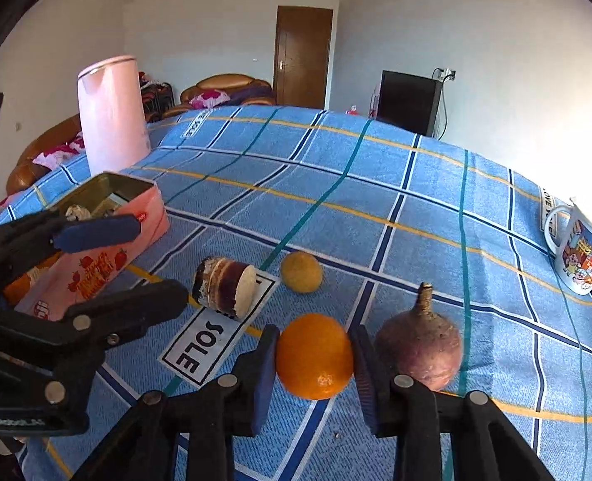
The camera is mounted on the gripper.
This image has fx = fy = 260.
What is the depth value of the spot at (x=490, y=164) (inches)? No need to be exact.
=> 11 inches
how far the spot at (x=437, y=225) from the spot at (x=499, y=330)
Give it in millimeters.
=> 135 millimeters
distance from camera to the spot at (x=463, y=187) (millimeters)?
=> 280 millimeters
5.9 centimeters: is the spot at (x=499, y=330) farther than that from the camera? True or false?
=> True
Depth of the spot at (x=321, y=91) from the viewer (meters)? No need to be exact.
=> 3.84 meters
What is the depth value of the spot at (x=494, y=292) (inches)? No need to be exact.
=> 7 inches
